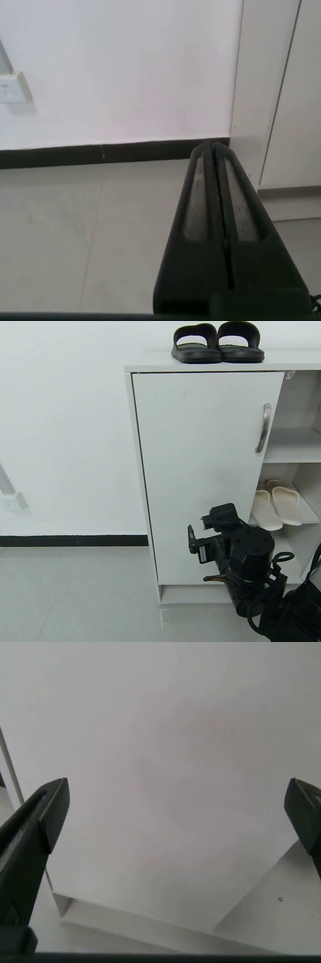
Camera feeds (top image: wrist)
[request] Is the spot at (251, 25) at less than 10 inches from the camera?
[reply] No
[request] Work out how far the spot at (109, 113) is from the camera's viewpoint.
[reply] Roughly 677 millimetres.
